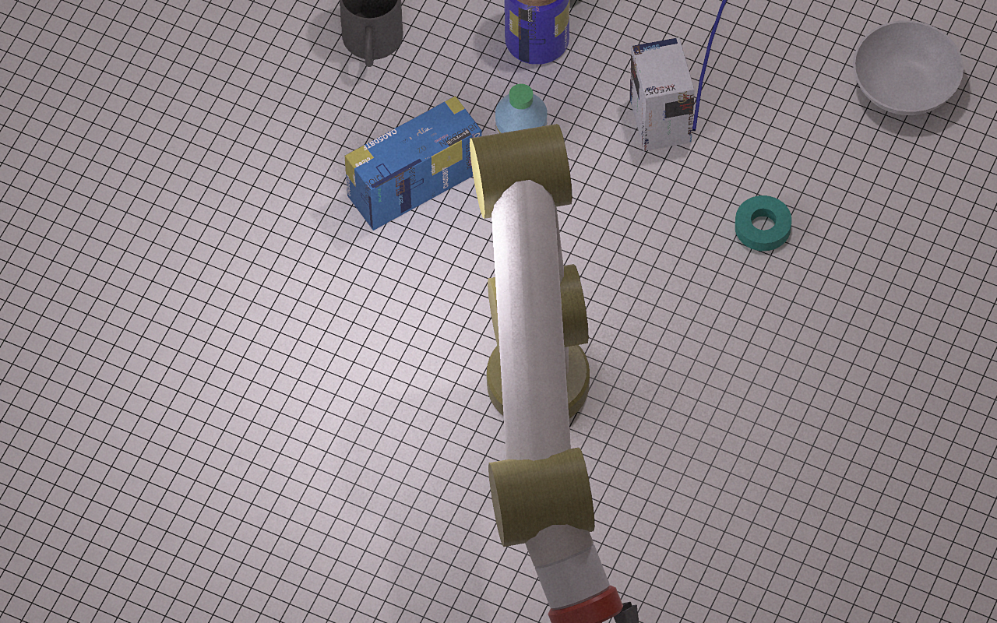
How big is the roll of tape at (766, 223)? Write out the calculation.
True span ≈ 7.0 cm
Edges: (735, 223), (790, 223)
Span in pixels = 790 − 735 = 55 px
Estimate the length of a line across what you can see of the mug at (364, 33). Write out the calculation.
True span ≈ 7.7 cm
Edges: (342, 33), (402, 33)
Span in pixels = 402 − 342 = 60 px
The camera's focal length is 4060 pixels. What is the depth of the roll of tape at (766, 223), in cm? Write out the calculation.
Distance = focal length × true span / span in pixels = 4060 × 7.0 / 55 = 516.7 cm
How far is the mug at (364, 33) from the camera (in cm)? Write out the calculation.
Distance = focal length × true span / span in pixels = 4060 × 7.7 / 60 = 521.0 cm
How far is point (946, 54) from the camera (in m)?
5.221
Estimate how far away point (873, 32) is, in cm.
521.8
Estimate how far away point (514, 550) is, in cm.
489.4
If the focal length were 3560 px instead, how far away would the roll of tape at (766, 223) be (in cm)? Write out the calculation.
Distance = focal length × true span / span in pixels = 3560 × 7.0 / 55 = 453.1 cm
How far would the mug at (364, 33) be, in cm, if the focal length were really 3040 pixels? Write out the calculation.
Distance = focal length × true span / span in pixels = 3040 × 7.7 / 60 = 390.1 cm
